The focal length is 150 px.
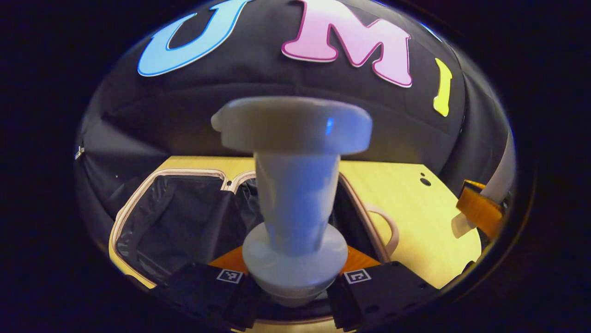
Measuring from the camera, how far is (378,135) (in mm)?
406

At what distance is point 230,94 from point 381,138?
44.9 cm

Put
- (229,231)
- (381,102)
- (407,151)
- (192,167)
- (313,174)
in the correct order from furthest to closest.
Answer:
1. (407,151)
2. (192,167)
3. (381,102)
4. (229,231)
5. (313,174)

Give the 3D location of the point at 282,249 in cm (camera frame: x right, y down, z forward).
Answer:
(-0.9, 4.8, 7.0)

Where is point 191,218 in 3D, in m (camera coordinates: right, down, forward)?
(-0.193, 0.099, 0.206)

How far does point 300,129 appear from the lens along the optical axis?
0.039 meters

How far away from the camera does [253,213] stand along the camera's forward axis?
281mm

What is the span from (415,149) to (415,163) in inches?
4.15

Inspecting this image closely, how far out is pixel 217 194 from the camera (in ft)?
0.792

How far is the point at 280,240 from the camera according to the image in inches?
2.62

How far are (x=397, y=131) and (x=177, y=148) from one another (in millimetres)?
738

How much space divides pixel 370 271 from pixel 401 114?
472 mm

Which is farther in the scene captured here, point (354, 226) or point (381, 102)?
point (381, 102)

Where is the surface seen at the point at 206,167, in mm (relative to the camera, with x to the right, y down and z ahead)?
(-284, -7, 400)

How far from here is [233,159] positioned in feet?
1.443

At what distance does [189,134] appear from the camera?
342mm

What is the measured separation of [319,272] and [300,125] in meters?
0.083

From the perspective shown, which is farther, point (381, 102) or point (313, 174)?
point (381, 102)

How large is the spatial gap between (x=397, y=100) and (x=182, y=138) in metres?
0.651

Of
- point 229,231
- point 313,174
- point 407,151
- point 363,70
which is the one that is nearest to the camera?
point 313,174

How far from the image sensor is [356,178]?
1.401 feet

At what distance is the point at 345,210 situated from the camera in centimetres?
25.4
